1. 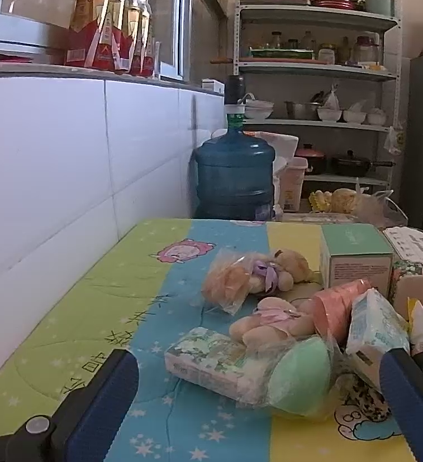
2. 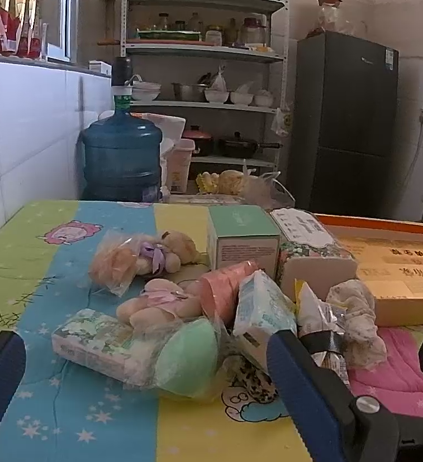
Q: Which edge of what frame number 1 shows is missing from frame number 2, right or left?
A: left
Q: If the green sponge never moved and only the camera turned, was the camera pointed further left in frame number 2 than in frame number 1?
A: no
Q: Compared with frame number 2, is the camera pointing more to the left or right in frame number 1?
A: left
